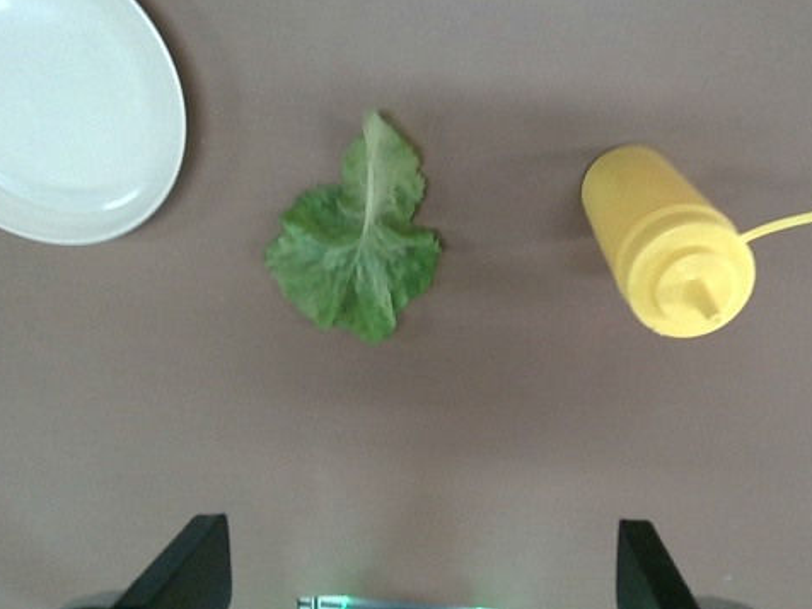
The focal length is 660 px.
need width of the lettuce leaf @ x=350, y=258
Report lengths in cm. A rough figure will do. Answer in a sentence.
Width-wise, the lettuce leaf @ x=350, y=258 comes in at 11 cm.
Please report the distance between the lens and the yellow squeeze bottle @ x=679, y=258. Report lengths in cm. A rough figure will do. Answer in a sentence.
Measured from the camera, the yellow squeeze bottle @ x=679, y=258 is 31 cm away.
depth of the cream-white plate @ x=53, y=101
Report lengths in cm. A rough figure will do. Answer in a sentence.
From the viewpoint of this photo, the cream-white plate @ x=53, y=101 is 44 cm away.
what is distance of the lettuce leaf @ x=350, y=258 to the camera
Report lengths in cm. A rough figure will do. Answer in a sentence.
The lettuce leaf @ x=350, y=258 appears at a camera distance of 47 cm.
